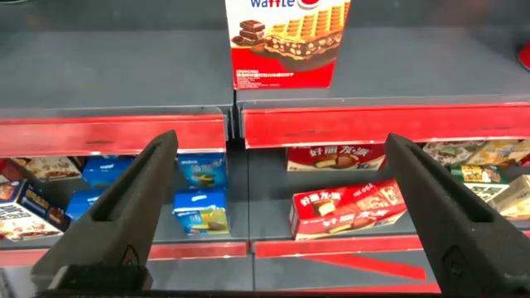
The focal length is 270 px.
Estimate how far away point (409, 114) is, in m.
0.284
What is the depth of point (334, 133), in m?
0.288
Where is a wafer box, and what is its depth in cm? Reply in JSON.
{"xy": [286, 32], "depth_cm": 23.0}
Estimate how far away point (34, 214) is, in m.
0.518
